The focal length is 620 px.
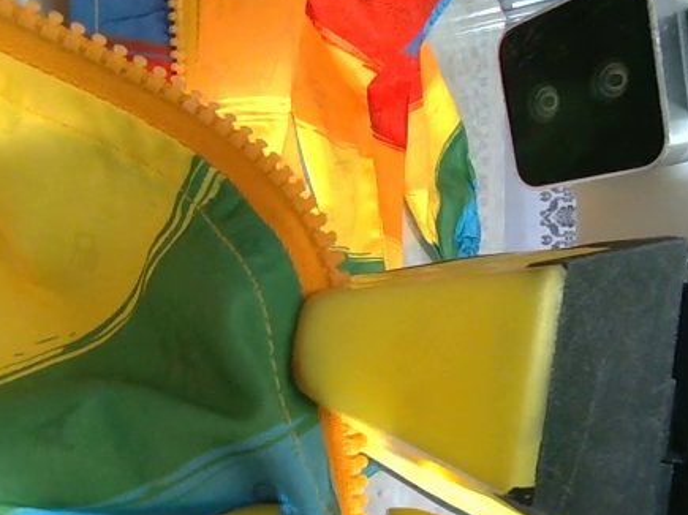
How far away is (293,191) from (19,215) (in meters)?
0.050

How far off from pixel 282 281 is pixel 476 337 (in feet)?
0.100

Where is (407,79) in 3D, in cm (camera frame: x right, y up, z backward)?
(3.7, 10.4, -37.8)

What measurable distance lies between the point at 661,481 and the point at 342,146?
0.240 m

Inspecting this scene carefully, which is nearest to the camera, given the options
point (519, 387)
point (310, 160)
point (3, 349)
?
point (519, 387)

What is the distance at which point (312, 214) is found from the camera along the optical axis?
0.099 m

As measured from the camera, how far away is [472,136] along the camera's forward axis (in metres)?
0.657

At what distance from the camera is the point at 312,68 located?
30.6 cm

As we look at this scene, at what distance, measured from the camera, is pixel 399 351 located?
0.298 feet

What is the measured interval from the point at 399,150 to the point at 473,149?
299 mm

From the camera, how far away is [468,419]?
0.283 feet

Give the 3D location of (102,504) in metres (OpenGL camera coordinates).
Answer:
(-0.038, -0.038, -0.093)

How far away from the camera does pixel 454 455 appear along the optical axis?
3.37 inches

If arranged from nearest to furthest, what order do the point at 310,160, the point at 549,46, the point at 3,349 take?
1. the point at 3,349
2. the point at 549,46
3. the point at 310,160

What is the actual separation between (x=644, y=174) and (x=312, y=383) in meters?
0.107

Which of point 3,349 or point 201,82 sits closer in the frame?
point 3,349

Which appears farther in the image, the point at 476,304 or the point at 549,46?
the point at 549,46

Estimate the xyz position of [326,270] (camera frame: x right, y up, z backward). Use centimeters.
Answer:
(-0.3, -0.2, -9.9)

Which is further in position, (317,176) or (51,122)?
(317,176)

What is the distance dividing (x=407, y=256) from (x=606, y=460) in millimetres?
357

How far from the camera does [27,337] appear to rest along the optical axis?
0.113 meters

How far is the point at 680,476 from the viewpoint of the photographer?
0.378 feet

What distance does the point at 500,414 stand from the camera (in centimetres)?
8.5
